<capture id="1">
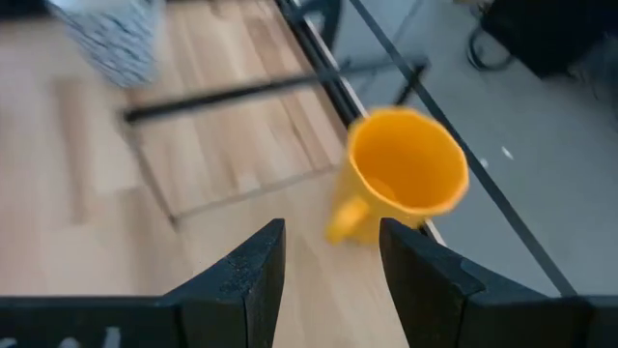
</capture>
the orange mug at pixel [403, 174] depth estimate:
26.7 cm.
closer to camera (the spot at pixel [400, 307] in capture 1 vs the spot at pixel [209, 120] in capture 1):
The spot at pixel [400, 307] in capture 1.
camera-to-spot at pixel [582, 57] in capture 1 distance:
196.4 cm.
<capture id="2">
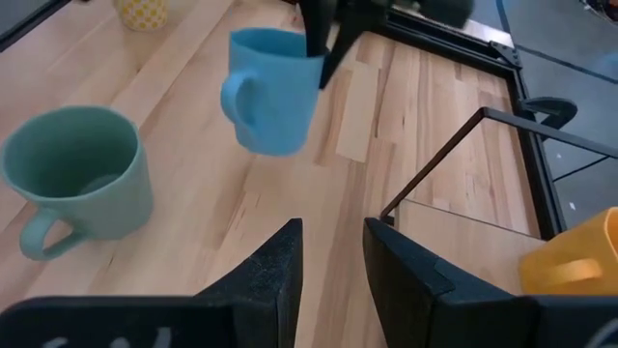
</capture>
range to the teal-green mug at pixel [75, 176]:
28.8 cm.
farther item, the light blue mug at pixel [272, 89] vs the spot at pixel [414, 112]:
The spot at pixel [414, 112].
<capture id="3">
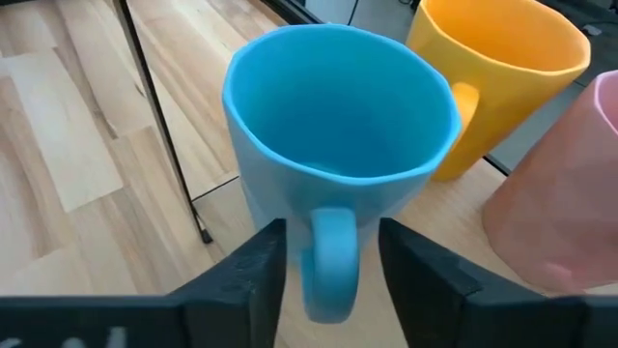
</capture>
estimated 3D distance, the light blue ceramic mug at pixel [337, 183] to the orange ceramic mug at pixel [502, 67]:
10.6 cm.
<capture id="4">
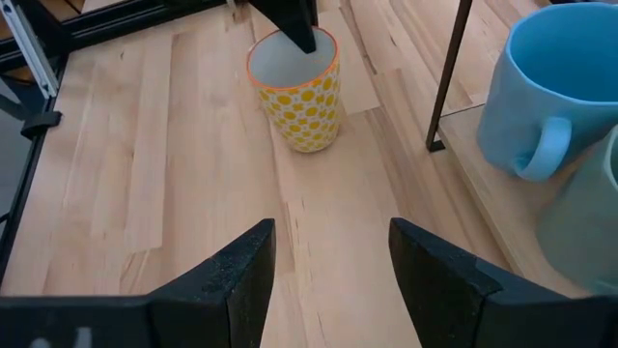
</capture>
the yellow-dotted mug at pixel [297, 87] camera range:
26.5 cm.
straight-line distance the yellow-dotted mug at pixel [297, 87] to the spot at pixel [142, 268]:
24.4 cm.
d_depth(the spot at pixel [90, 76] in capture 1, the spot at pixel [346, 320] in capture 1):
13.0 cm.
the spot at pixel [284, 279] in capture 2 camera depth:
6.5 cm.
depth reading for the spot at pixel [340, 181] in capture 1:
24.5 cm.
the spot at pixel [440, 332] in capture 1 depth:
6.8 cm.
